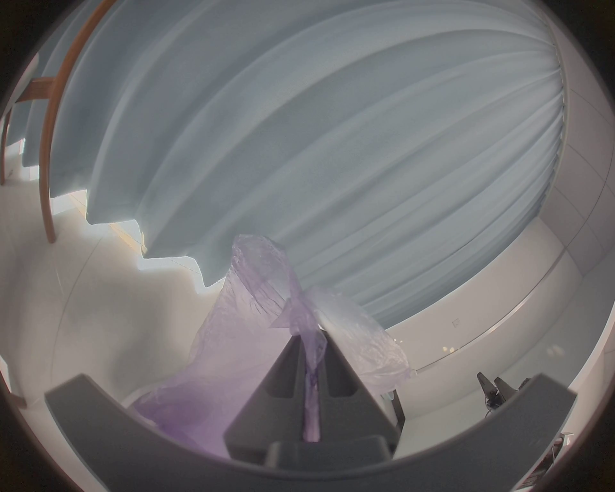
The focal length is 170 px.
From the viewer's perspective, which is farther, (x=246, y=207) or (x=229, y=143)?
(x=246, y=207)

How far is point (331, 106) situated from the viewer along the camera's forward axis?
27.2cm

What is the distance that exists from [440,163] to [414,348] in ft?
6.096

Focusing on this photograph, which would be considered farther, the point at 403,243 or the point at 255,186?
the point at 403,243

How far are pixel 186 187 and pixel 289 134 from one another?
9.28 inches

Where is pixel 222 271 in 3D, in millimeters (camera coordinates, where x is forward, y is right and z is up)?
(487, -269, -79)

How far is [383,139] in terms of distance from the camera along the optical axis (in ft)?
1.062

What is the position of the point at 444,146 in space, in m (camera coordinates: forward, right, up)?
(0.367, 0.421, 0.308)

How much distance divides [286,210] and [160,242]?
35.0 centimetres

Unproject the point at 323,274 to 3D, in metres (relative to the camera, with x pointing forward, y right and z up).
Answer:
(0.687, 0.068, -0.115)

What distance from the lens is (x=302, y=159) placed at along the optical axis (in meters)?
0.373

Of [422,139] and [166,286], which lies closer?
[422,139]

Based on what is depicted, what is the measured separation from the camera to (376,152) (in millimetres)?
333

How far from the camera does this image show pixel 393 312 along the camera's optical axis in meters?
1.169

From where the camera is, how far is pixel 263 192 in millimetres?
409

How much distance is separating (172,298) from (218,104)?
0.534 metres

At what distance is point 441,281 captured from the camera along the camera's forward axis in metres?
1.004

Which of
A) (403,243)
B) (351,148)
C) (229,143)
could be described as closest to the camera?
(229,143)

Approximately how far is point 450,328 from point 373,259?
1618 millimetres

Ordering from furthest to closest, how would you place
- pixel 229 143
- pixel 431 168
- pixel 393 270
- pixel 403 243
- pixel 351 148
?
pixel 393 270 > pixel 403 243 > pixel 431 168 > pixel 351 148 > pixel 229 143

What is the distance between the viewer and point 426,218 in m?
0.547

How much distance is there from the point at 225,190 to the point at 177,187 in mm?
108

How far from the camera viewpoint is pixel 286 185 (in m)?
0.395
